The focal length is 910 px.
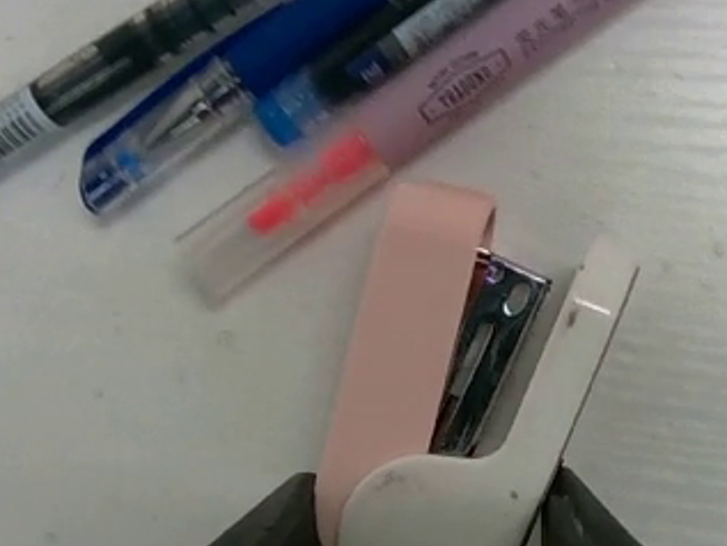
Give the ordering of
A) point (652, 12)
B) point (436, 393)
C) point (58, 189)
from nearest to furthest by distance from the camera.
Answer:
point (436, 393) → point (652, 12) → point (58, 189)

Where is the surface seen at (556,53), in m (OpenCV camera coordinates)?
(0.033, -0.037, 0.157)

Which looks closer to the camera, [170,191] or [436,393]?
[436,393]

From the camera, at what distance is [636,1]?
0.505 feet

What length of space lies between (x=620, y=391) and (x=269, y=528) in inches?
2.58

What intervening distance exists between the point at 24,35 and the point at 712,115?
0.13 m

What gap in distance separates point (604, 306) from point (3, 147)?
0.11m

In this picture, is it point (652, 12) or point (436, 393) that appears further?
point (652, 12)

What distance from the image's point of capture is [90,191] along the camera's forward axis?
169 millimetres

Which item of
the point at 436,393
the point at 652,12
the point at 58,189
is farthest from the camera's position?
the point at 58,189

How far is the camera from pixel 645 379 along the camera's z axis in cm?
14.6

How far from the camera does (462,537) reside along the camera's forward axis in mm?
125

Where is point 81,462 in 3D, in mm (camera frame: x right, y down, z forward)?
(-52, 35, 170)

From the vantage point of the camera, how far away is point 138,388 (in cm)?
16.9

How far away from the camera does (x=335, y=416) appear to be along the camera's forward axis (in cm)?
13.3

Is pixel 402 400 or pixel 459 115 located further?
pixel 459 115

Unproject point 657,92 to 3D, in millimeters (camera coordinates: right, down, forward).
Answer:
(49, -30, 151)

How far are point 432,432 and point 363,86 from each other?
0.210 ft

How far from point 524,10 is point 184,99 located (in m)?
0.06

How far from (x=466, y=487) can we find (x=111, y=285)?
0.08 meters

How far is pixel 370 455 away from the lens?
5.14 inches

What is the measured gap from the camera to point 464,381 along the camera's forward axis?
136 mm

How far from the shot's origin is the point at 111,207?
0.17 meters
